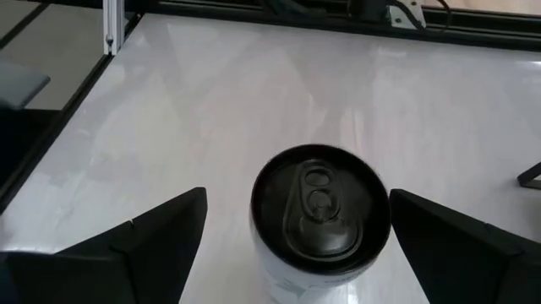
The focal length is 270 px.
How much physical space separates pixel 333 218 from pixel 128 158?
270 mm

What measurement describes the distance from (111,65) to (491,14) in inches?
22.75

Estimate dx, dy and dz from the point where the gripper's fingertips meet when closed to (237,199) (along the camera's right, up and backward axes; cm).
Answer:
(-4.6, -2.7, -16.5)

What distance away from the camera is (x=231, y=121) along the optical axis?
1.074 ft

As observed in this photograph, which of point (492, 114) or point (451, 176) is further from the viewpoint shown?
point (492, 114)

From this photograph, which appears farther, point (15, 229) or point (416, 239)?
point (15, 229)

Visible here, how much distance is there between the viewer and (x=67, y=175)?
0.284 metres

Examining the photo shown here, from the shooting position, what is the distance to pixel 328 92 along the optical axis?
356 mm

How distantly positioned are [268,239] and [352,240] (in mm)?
29

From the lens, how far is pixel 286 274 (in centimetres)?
9.5

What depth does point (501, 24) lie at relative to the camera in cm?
41.7

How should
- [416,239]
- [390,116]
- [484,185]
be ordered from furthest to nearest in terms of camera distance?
[390,116] > [484,185] > [416,239]

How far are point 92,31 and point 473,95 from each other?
562 mm

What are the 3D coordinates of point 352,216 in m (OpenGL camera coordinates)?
(0.028, -0.022, -0.097)

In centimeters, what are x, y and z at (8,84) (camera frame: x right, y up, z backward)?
(-47.2, 12.3, -48.5)

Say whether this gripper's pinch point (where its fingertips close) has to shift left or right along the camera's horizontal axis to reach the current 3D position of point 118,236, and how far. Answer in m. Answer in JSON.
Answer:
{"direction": "left", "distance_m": 0.048}

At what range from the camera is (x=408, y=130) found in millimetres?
324

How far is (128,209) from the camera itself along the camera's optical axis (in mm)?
266

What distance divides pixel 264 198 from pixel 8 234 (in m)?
0.288

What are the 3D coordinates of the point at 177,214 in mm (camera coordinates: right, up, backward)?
(-28, -18, -81)

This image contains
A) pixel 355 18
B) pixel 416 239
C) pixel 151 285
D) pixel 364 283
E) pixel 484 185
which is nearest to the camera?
pixel 151 285

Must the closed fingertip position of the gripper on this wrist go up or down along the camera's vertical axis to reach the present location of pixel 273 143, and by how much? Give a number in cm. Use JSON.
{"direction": "up", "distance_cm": 3.0}

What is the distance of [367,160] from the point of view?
11.81 inches

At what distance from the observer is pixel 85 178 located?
11.14 inches

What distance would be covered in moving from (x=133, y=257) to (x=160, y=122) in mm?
289

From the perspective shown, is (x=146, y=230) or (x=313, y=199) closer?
(x=146, y=230)

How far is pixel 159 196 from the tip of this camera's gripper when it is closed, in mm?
208
